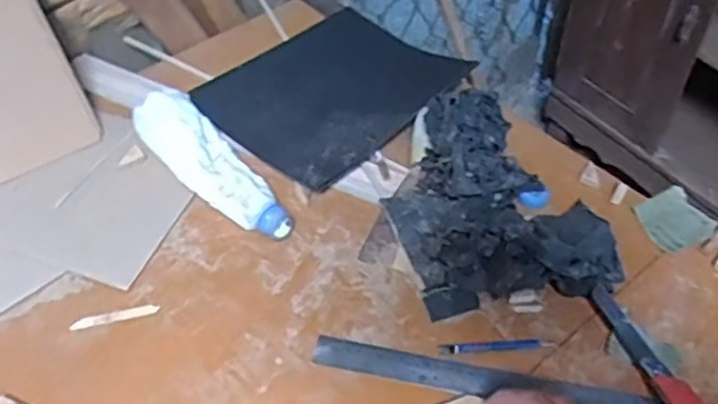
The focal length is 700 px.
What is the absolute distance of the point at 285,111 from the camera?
82.0cm

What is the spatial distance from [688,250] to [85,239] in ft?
1.96

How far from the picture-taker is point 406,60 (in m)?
0.87

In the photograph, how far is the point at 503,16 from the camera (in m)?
1.83

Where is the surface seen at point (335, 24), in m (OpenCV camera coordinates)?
(-0.031, -0.240, 0.945)

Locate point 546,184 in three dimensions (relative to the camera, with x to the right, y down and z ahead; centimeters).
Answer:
(19.9, -1.9, 74.5)

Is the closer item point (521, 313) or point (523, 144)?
point (521, 313)

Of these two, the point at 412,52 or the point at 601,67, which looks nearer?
the point at 412,52

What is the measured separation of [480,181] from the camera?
703mm

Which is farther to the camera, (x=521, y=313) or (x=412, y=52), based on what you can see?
(x=412, y=52)

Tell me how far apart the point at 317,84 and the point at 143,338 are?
380 millimetres

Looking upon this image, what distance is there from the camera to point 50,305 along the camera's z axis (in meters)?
0.65

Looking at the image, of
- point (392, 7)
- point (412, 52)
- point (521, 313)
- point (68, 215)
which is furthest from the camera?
point (392, 7)

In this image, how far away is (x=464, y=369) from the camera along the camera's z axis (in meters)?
0.61

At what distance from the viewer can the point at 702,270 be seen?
2.221 feet

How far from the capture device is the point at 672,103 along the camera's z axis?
4.897ft

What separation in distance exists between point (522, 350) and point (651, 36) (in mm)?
1018

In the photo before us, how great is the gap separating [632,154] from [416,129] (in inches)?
40.81

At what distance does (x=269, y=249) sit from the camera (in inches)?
27.53

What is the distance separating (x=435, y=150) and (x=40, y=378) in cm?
42.9

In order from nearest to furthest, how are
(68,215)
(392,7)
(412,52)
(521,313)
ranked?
1. (521,313)
2. (68,215)
3. (412,52)
4. (392,7)

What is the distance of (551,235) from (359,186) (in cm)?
20.7

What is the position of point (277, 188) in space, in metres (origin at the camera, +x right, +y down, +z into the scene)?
(-0.087, -0.015, 0.752)
